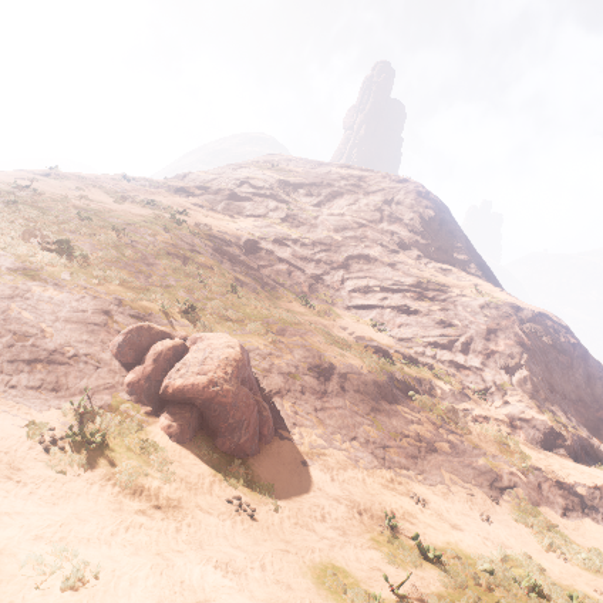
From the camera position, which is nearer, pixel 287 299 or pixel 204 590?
pixel 204 590

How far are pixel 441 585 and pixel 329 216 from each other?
108 ft

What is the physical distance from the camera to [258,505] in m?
12.1

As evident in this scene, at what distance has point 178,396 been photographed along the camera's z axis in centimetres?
1337

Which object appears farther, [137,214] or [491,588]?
[137,214]

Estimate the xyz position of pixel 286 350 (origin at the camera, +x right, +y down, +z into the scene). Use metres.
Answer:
(-0.64, 2.01, 19.38)

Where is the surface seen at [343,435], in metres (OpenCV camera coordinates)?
(1.50, 4.81, 16.98)

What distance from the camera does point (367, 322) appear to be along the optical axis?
95.7 ft

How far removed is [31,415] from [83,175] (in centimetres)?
2567

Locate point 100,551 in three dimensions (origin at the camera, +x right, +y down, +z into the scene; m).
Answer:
(-3.76, 4.62, 8.71)

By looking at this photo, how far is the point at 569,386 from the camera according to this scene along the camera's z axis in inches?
1316

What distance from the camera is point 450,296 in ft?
111

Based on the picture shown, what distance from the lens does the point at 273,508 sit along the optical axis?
480 inches

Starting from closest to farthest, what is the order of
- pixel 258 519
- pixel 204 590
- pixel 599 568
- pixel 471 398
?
pixel 204 590 → pixel 258 519 → pixel 599 568 → pixel 471 398

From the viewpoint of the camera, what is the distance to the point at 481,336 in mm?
29879

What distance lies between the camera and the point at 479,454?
2027 cm

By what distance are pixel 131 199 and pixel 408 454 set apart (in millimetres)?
23511

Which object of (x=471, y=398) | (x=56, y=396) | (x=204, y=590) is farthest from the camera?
(x=471, y=398)

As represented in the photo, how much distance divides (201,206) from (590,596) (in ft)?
104

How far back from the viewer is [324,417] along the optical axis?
17.3 meters

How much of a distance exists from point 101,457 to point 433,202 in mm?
45430

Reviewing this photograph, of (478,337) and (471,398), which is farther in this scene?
(478,337)

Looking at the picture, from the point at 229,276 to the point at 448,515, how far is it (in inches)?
612
